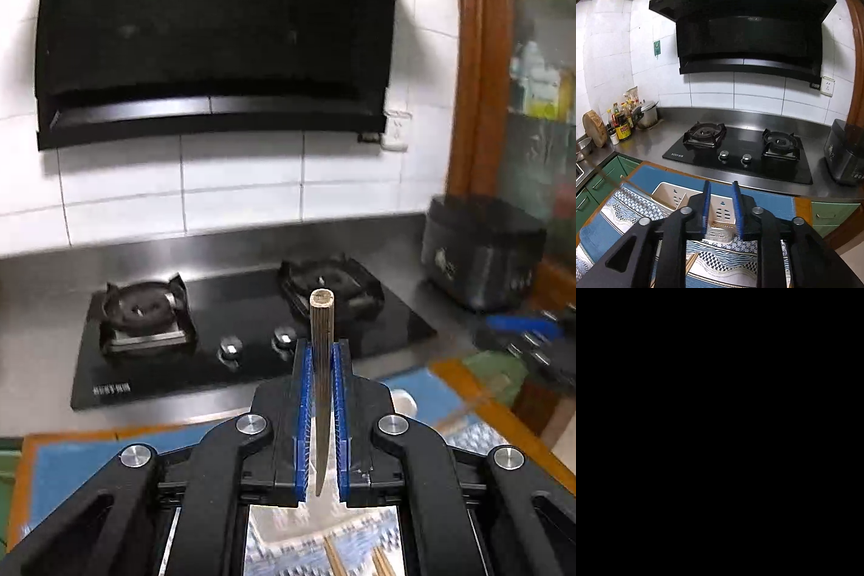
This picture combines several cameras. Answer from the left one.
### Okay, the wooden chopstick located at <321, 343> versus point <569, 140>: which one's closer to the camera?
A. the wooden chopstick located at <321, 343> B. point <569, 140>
A

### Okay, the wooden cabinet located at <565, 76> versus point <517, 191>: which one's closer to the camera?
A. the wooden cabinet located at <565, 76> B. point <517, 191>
A

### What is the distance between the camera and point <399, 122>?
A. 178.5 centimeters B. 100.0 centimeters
B

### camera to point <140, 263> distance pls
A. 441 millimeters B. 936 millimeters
B

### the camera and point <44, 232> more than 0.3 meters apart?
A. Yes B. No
A

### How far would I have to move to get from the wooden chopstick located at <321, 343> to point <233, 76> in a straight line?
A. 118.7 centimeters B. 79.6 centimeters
B

